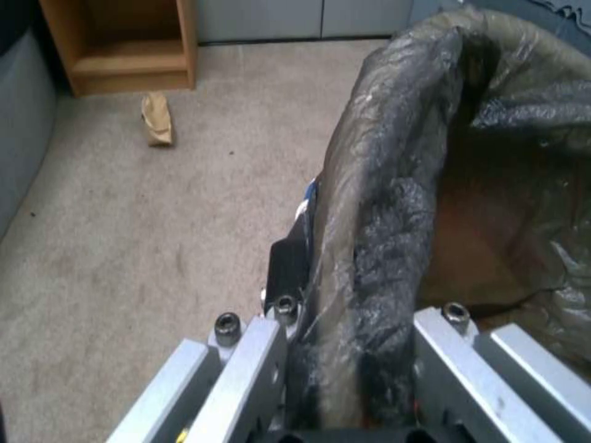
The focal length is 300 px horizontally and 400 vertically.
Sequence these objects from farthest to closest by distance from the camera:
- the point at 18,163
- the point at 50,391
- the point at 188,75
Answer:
the point at 188,75 → the point at 18,163 → the point at 50,391

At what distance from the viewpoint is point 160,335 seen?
0.562 meters

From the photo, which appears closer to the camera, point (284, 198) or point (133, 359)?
point (133, 359)

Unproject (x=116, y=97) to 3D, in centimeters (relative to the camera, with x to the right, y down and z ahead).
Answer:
(-59.2, -31.4, 98.9)

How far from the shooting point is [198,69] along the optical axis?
1.118m

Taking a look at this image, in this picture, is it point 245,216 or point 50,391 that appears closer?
point 50,391

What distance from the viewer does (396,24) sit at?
132.1cm

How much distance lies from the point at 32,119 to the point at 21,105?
0.129 feet

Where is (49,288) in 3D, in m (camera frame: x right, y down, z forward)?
(-0.494, 0.097, 0.600)

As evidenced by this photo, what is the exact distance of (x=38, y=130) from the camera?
779 mm

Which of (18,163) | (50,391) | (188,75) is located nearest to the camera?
(50,391)

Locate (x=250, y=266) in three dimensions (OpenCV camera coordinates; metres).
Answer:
(-0.096, 0.069, 0.650)

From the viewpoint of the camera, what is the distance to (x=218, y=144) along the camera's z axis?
2.864 ft

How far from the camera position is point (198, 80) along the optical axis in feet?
3.521

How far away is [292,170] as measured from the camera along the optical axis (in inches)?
32.17

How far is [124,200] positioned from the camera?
737mm

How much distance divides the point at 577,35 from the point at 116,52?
129.5 cm

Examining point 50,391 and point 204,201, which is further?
point 204,201

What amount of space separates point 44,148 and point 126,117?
0.727 feet

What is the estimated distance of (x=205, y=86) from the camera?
105.4 cm

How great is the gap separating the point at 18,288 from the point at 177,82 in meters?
0.663

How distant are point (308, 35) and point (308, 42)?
0.020m

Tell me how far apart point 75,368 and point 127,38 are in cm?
93.4
